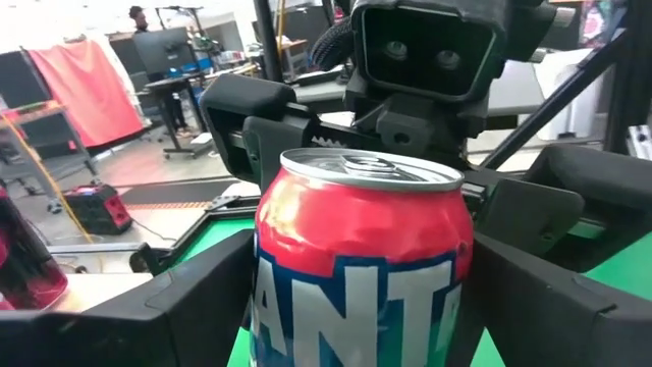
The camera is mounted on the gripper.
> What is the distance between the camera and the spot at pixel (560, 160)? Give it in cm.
around 11.8 cm
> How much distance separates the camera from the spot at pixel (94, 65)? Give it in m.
around 4.495 m
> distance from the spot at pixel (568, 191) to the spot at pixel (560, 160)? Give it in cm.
around 1.6 cm
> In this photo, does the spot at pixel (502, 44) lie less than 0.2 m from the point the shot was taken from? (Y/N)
Y
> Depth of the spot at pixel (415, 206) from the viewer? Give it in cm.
around 7.6 cm
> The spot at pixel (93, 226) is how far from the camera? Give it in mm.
around 2651 mm
